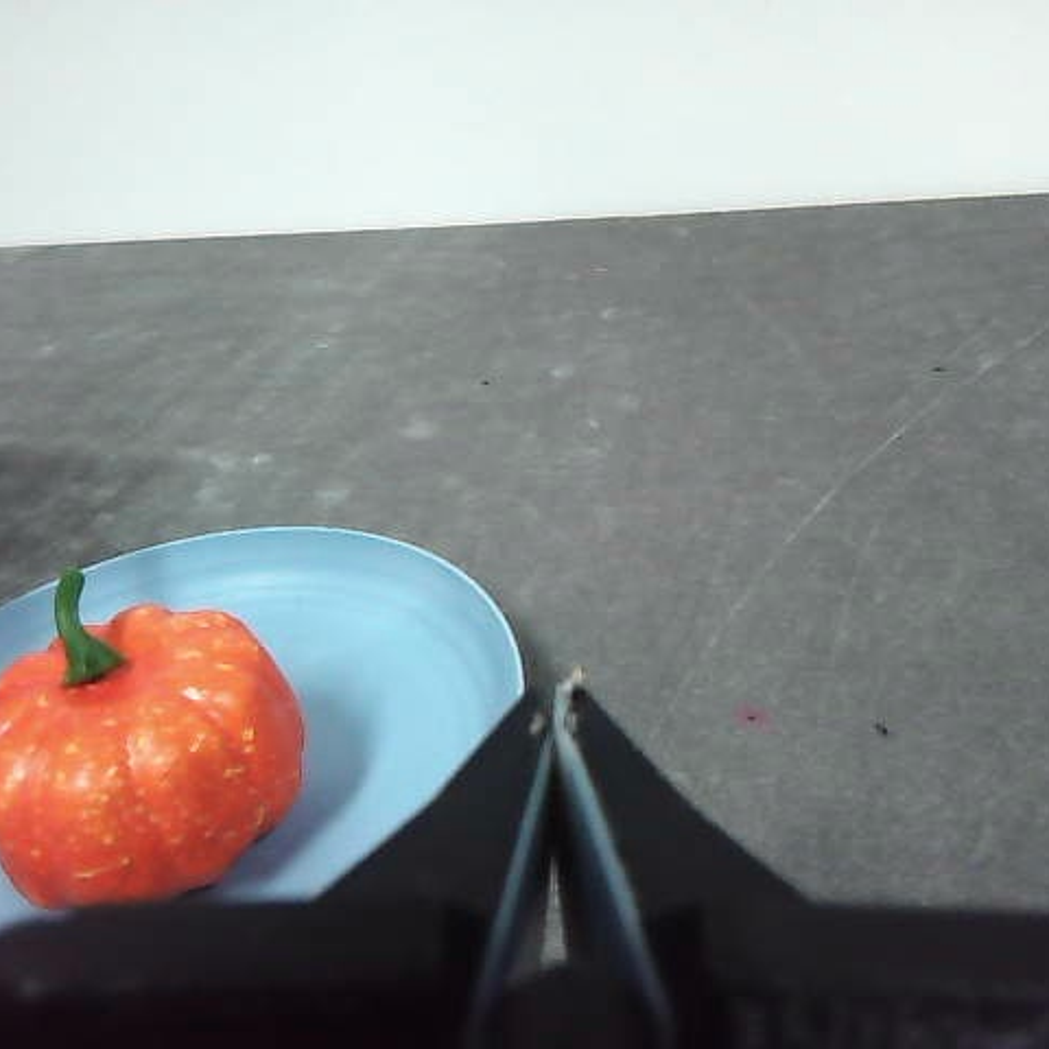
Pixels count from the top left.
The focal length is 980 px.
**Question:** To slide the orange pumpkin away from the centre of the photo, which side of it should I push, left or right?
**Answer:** Right

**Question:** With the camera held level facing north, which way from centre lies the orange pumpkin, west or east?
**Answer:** West

